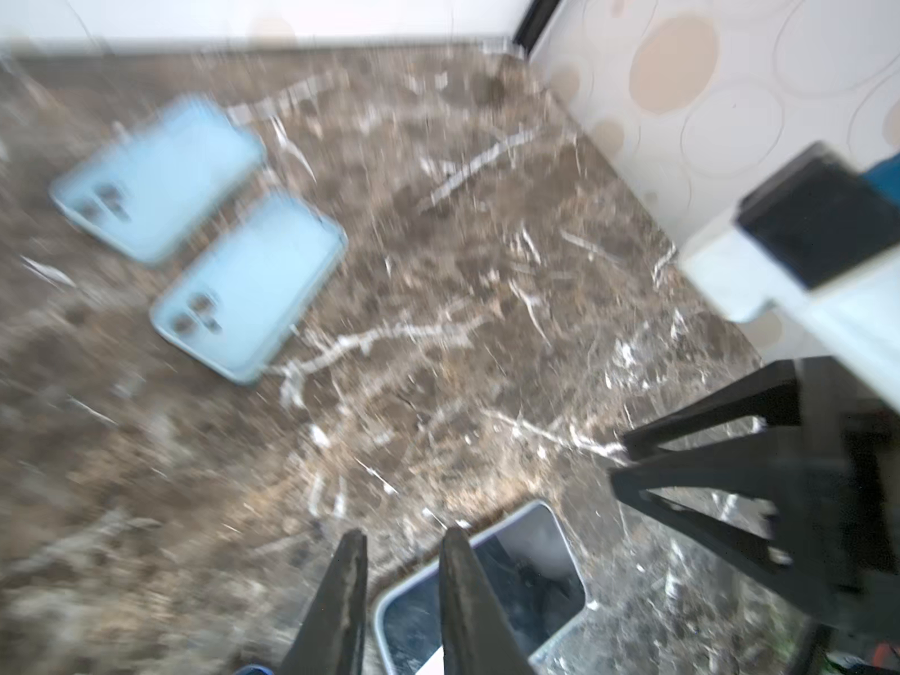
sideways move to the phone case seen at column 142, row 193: left by 19.2 centimeters
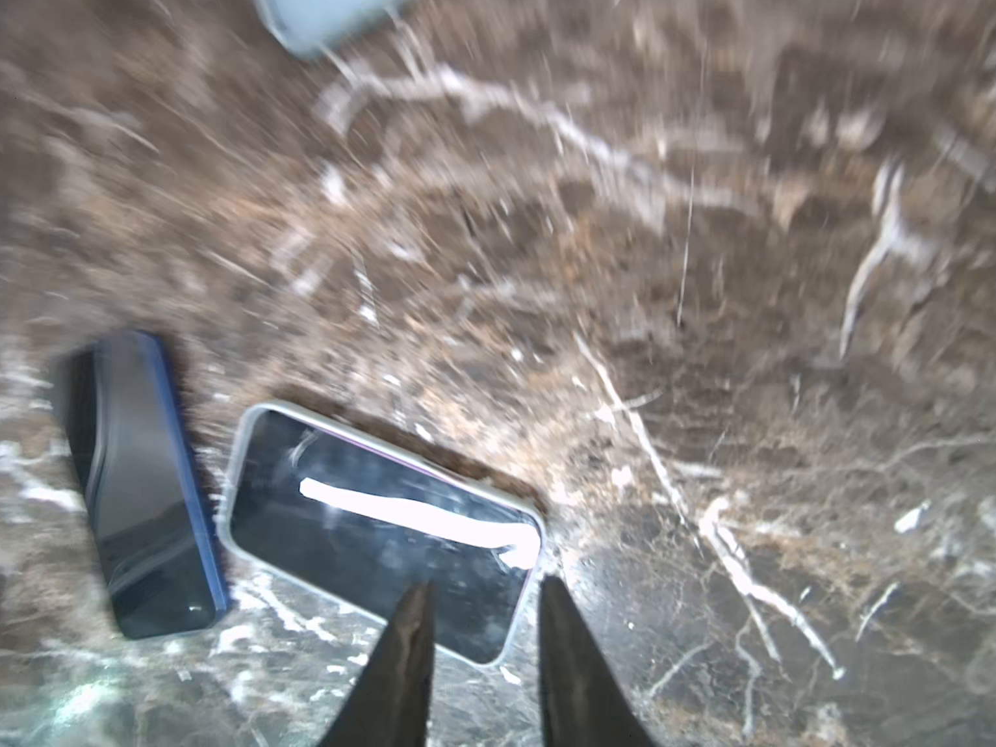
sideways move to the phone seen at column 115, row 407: left by 18.9 centimeters
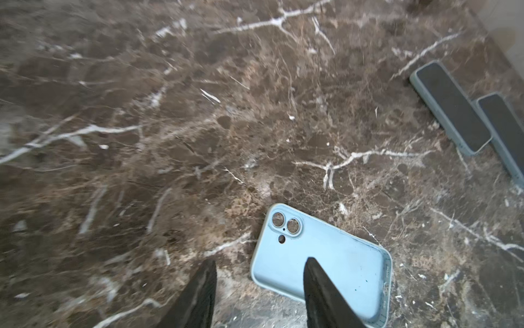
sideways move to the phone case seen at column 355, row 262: right by 10.7 centimeters
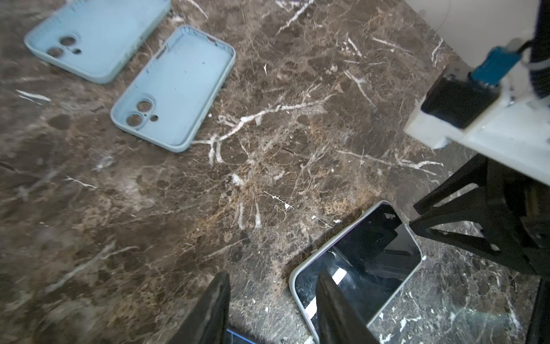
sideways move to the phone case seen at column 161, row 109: left by 11.4 centimeters
